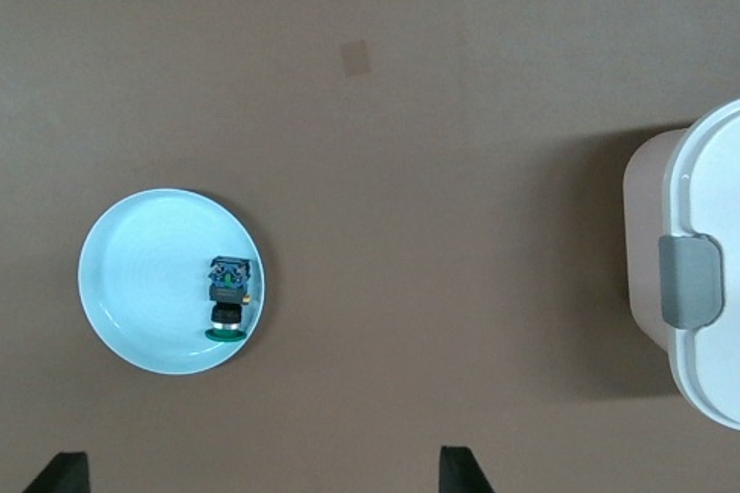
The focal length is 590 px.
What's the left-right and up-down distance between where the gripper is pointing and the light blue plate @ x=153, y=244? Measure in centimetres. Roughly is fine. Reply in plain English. Shift 14 cm left and 2 cm up.
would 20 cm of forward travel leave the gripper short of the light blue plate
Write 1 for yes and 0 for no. 1
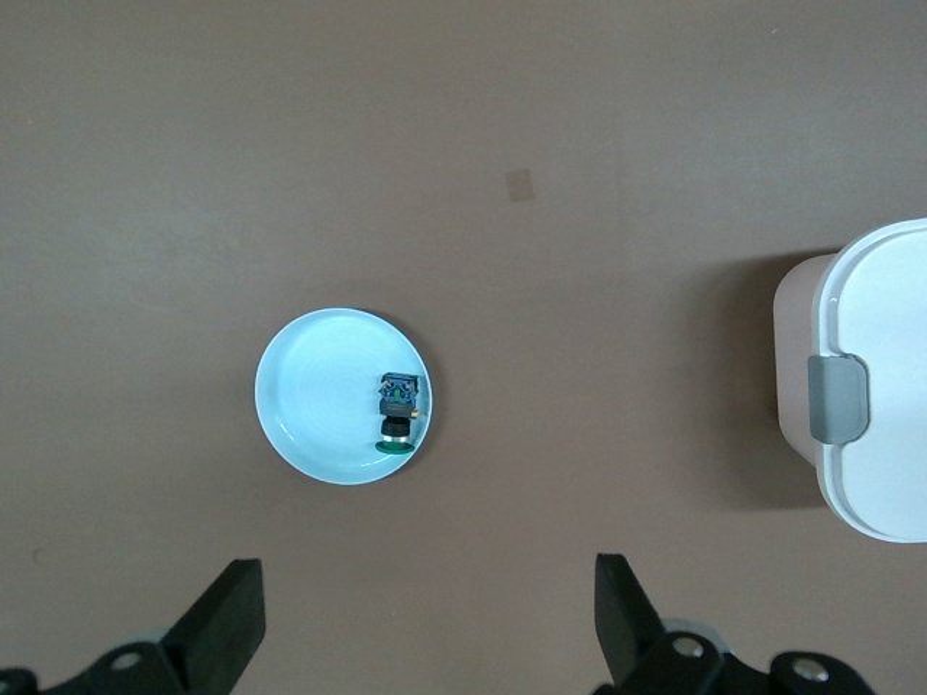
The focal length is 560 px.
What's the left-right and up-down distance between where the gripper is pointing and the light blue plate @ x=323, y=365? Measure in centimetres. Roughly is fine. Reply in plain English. Shift 14 cm left and 1 cm up.
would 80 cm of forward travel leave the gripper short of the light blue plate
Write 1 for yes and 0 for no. 0
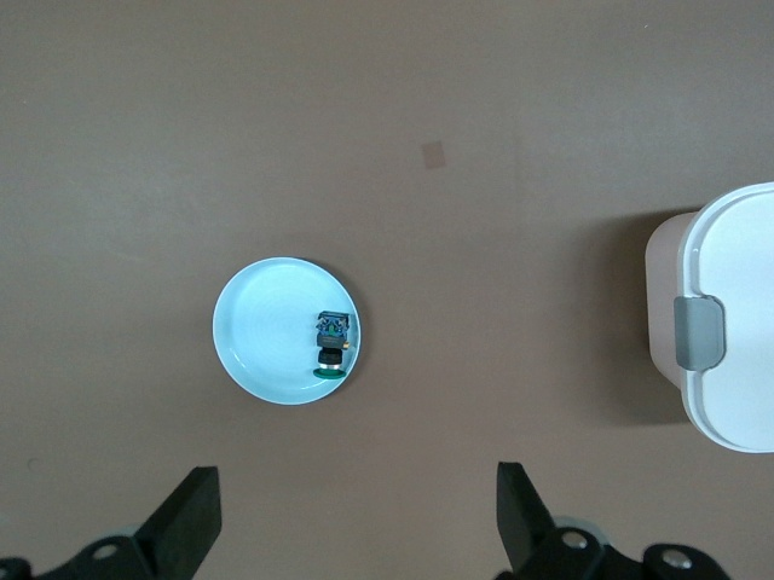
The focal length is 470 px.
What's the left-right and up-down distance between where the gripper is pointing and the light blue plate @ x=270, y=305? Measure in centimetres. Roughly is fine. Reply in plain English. Shift 14 cm left and 1 cm up.
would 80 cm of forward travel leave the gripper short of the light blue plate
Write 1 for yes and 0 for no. 0
